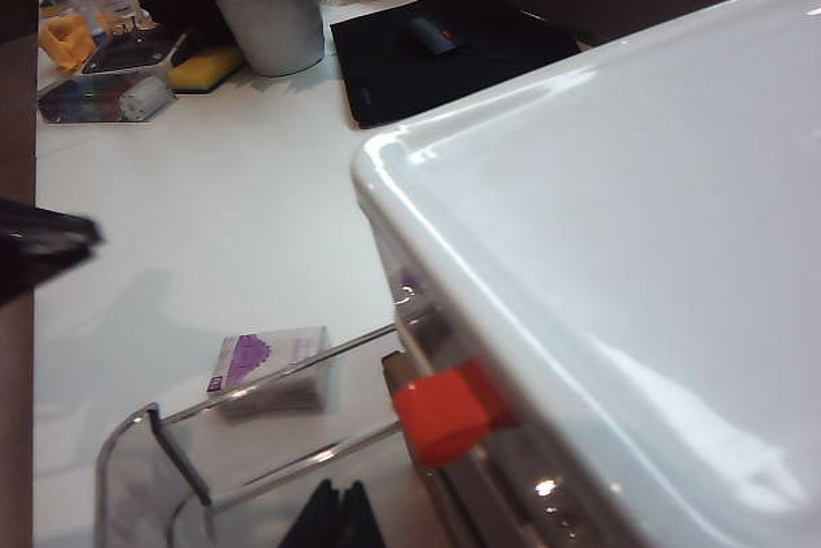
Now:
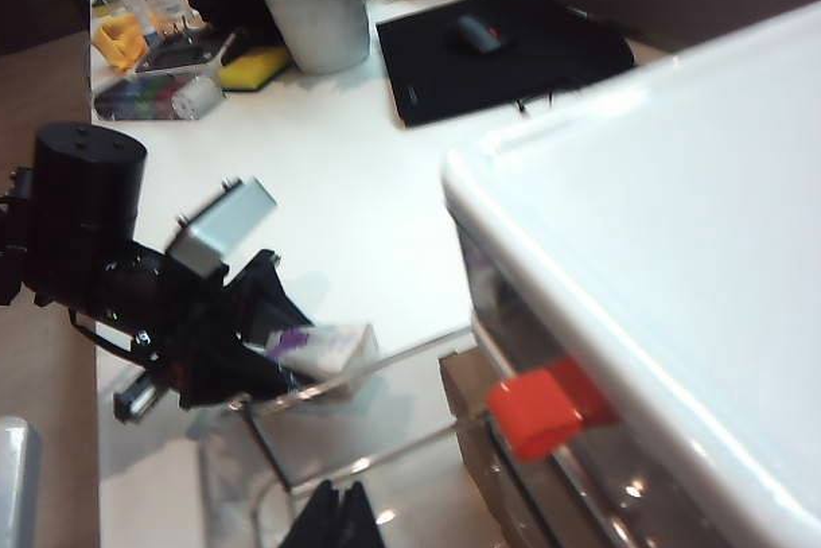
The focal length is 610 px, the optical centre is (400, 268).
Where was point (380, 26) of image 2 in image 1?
[334, 27]
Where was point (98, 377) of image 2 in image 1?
[35, 387]
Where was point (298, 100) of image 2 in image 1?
[251, 101]
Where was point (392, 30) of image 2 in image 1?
[345, 31]
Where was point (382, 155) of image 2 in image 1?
[335, 156]
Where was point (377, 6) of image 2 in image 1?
[332, 7]
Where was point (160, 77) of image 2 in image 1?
[108, 78]
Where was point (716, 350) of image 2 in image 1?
[613, 344]
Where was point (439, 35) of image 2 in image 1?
[393, 37]
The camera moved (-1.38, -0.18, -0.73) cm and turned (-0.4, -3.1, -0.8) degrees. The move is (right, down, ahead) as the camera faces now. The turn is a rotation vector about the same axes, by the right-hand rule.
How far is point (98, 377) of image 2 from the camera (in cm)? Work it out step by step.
In image 1: (35, 387)
Lens distortion: small
Corrected for the turn = (35, 387) rotated by (0.4, 3.1, 0.8) degrees = (77, 374)
Shift in x = 77 − 98 = -21 px
Pixels from centre = 77 − 400 = -323 px
Depth = (focal length × move right − pixels from centre × move ahead) ÷ shift = (610 × (-1.38) − (-323) × (-0.73)) ÷ (-21) = (-841.8 − 235.79) ÷ (-21) = -1077.59 ÷ (-21) = 51.3 cm
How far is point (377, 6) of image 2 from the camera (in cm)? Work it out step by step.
In image 1: (332, 7)
Lens distortion: small
Corrected for the turn = (332, 7) rotated by (0.4, 3.1, 0.8) degrees = (369, 2)
Shift in x = 369 − 377 = -8 px, too small to triangulate
Estimated depth ≈ 114.5 cm
